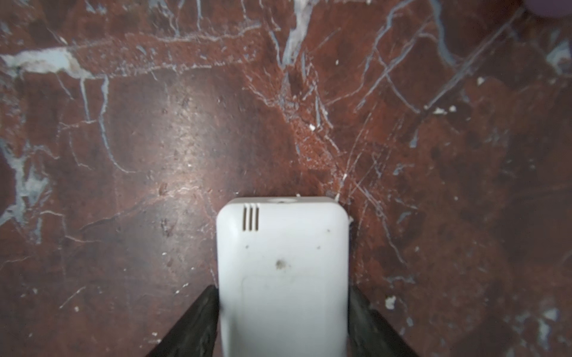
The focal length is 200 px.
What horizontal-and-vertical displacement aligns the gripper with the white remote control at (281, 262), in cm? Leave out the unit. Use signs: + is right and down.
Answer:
(0.2, -2.5)
